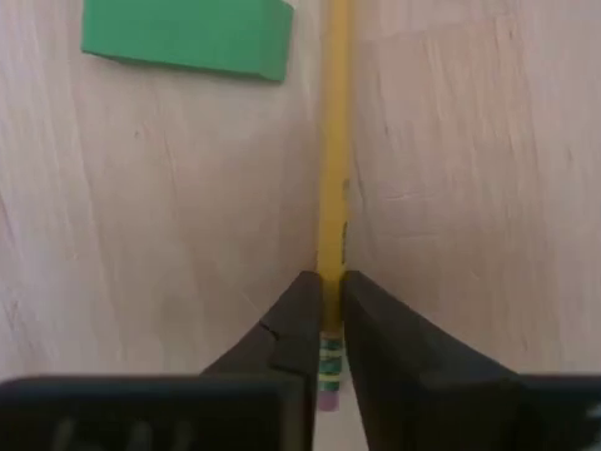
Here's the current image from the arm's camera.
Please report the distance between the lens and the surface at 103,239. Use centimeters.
9.8 centimeters
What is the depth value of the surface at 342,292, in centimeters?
9.6 centimeters
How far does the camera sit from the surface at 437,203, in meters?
0.097 meters
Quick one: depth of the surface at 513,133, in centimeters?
9.5 centimeters
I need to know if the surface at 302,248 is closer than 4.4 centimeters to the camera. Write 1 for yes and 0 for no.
0
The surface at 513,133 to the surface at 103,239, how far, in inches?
4.0 inches
